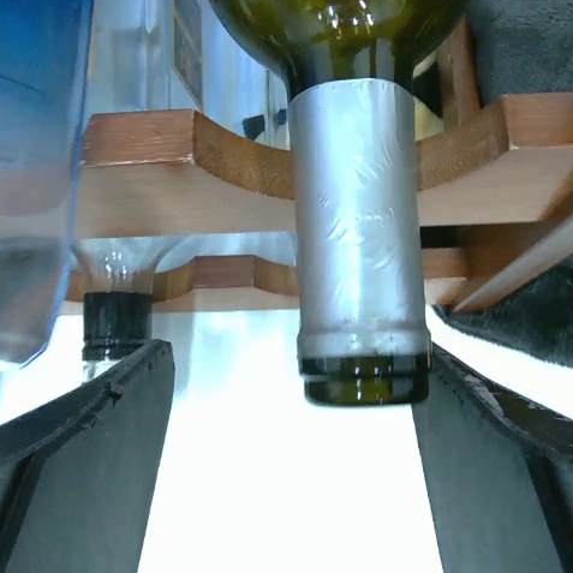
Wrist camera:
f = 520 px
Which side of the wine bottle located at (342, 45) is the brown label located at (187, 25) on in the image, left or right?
left
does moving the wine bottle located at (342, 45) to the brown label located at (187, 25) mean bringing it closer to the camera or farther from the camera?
farther
